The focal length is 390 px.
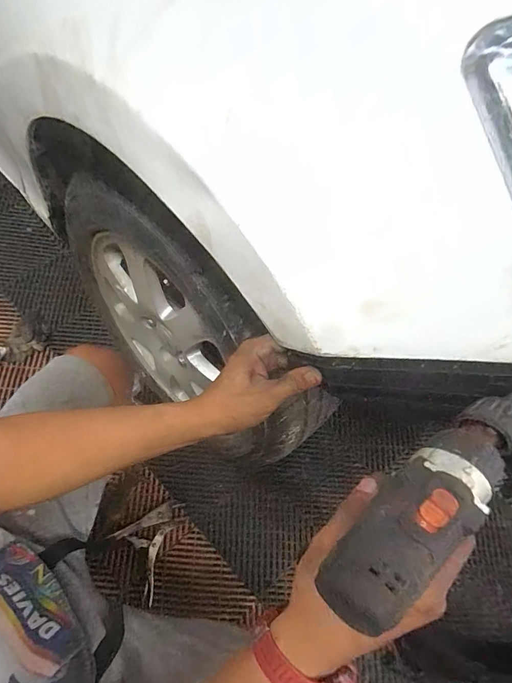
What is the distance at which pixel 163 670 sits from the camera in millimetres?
416

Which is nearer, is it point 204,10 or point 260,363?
point 204,10

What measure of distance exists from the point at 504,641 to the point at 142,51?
3.799 feet

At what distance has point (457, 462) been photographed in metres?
0.248

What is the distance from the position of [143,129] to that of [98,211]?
26.8cm

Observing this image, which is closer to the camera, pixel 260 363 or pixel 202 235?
pixel 202 235

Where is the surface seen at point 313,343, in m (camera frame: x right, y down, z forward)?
(0.046, 0.007, 0.351)

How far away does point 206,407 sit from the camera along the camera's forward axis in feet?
1.257

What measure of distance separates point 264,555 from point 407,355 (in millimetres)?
660

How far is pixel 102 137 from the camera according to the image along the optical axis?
390 millimetres

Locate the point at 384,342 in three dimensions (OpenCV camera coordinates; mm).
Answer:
(95, 6, 323)

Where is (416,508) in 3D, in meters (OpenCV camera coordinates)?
(0.093, 0.101, 0.230)

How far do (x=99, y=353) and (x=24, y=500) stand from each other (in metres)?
0.310

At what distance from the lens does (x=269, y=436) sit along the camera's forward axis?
56.7cm

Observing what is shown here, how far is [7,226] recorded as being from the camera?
1.063 metres

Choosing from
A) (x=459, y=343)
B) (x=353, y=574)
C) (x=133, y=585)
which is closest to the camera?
(x=353, y=574)

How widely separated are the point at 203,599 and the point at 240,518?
18.7 cm

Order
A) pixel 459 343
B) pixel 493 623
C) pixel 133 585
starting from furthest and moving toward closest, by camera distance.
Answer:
1. pixel 493 623
2. pixel 133 585
3. pixel 459 343

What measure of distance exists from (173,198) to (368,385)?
23.3 centimetres

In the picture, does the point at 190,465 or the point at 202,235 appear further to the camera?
the point at 190,465

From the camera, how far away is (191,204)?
345 millimetres

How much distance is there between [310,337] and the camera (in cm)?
34.9

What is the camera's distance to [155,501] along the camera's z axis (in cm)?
80.7
